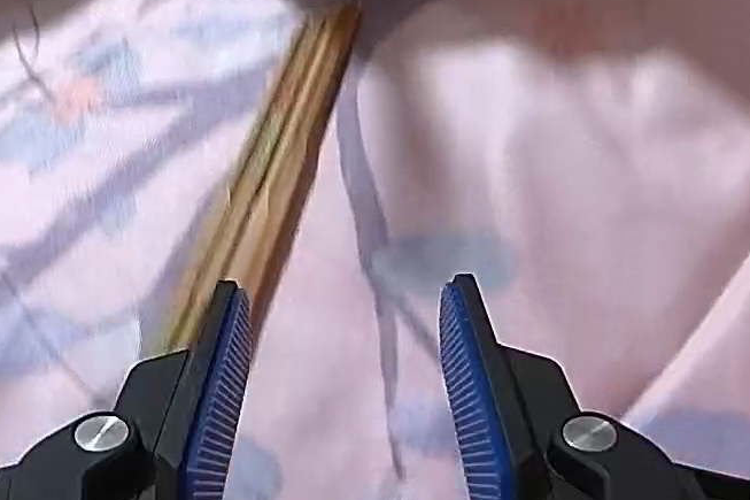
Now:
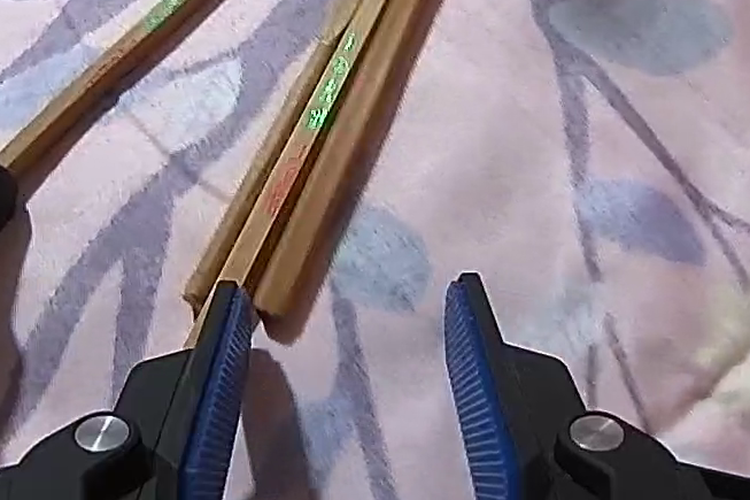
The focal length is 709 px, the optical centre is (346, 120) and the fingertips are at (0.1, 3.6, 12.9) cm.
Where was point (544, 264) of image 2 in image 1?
[364, 469]
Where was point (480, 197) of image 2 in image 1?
[315, 422]
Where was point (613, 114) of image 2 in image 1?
[419, 348]
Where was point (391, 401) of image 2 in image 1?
out of view
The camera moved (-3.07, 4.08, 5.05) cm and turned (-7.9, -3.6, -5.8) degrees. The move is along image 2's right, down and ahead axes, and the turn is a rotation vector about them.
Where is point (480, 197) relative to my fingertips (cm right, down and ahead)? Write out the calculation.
Same point in image 1: (315, 422)
Lens distortion: noticeable, but triangulation still works here
With the camera's turn undone = (315, 422) rotated by (7.9, 3.6, 5.8) degrees = (336, 310)
Parallax in x = 336 - 480 = -144 px
Pixels from centre = 336 - 346 = -10 px
Depth = (focal length × move right - pixels from centre × move ahead) / parallax = (709 × (-3.07) - (-10) × 5.05) / (-144) = (-2176.63 - (-50.5)) / (-144) = -2126.13 / (-144) = 14.8 cm
Right of the camera = (x - centre x) × depth / focal length = (480 - 346) × 14.8 / 709 = 2.8 cm
Down from the camera = (y - centre y) × depth / focal length = (197 - 120) × 14.8 / 709 = 1.6 cm
From the fingertips = (right, down, depth) - fingertips = (2.8, 1.6, 14.8) - (0.1, 3.6, 12.9) = (2.7, -2.0, 1.9) cm
Is that point where the fingertips would close? no
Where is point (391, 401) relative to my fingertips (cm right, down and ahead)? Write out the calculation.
Same point in image 1: out of view, so can't triangulate
Estimated depth ≈ 12.0 cm
Right of the camera ≈ 0.8 cm
Down from the camera ≈ 5.0 cm
From the fingertips = (right, down, depth) - fingertips = (0.8, 5.0, 12.0) - (0.1, 3.6, 12.9) = (0.7, 1.4, -0.9) cm
Is that point where the fingertips would close? maybe
